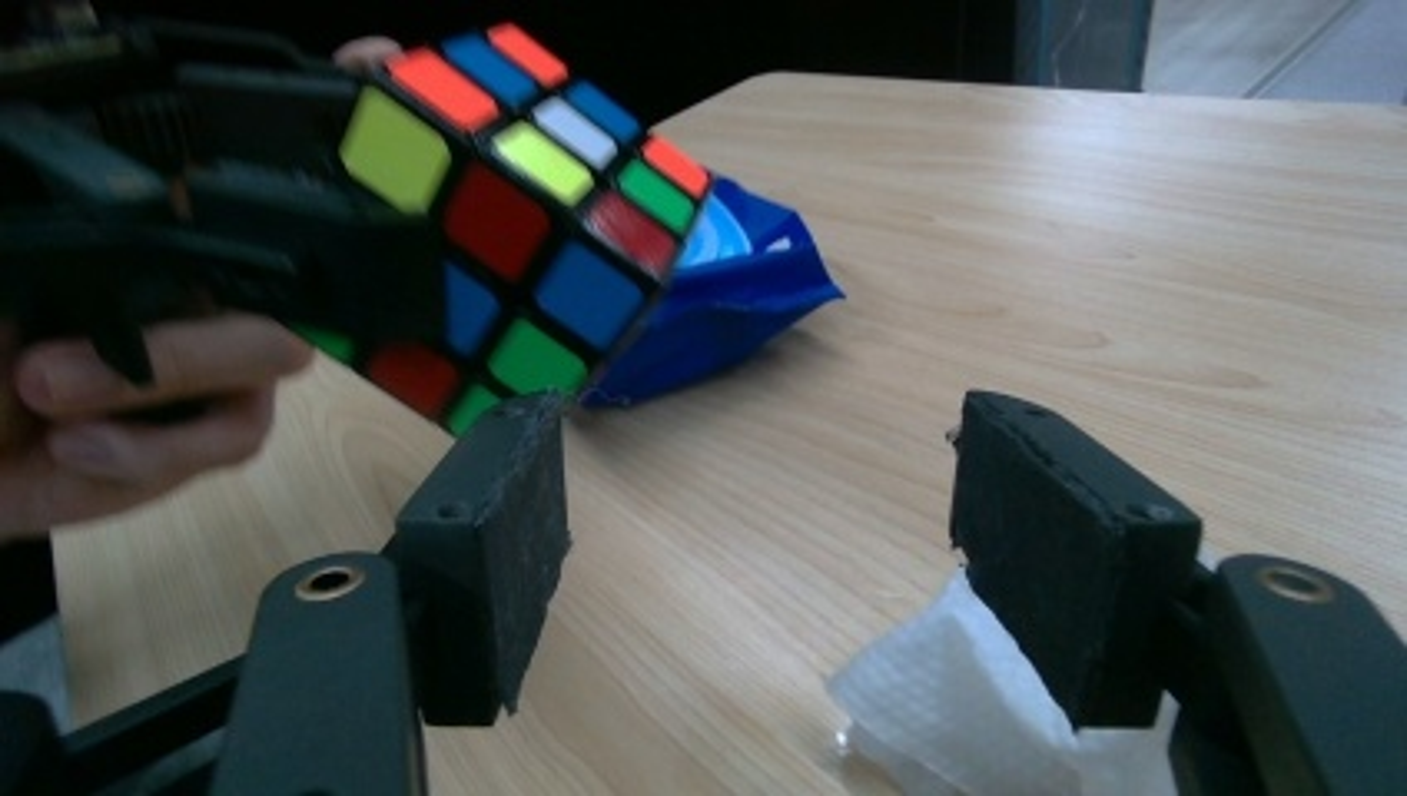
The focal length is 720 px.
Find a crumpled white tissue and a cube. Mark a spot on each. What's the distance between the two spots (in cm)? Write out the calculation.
Crumpled white tissue: at (944, 698), depth ~ 17.5 cm
Cube: at (502, 217), depth ~ 11.5 cm
Difference in the image plane ~ 13.7 cm
Depth difference = 17.5 - 11.5 = 6.0 cm
Total distance = sqrt(difference in the image plane**2 + depth difference**2) = sqrt(13.7**2 + 6.0**2) = 15.0 cm
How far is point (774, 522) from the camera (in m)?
0.242
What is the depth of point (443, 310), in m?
0.124
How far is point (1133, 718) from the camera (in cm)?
7.5
